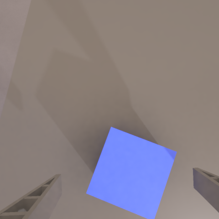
Tell me which of the spot at 196,203 and the cube at pixel 131,173 is more distant from the lens. -> Between the spot at 196,203 and the cube at pixel 131,173, the greater distance from the camera belongs to the spot at 196,203.
Next, the distance between the spot at 22,150 and the cube at pixel 131,173. In millimetres, please. -> Going straight from the spot at 22,150 to the cube at pixel 131,173 covers 110 mm.
Which is at a greater distance from the camera, the spot at 8,37 or the spot at 166,178? -> Of the spot at 8,37 and the spot at 166,178, the camera is farther from the spot at 8,37.
For this image, determine the depth of the spot at 156,130. In millimetres, please. -> In this image, the depth of the spot at 156,130 is roughly 169 mm.
Measure the spot at 196,203 to the spot at 141,121, straight line. In millimetres, please. -> The real-world distance between the spot at 196,203 and the spot at 141,121 is approximately 88 mm.
At what distance from the camera does the spot at 22,150 appear? In millimetres, please. -> The spot at 22,150 is at a depth of 170 mm.
The spot at 141,121 is how far from the camera? In millimetres, please. -> The distance from the camera to the spot at 141,121 is 170 mm.
i need the depth for the spot at 89,21
In millimetres, please. -> From the viewpoint of this photo, the spot at 89,21 is 182 mm away.
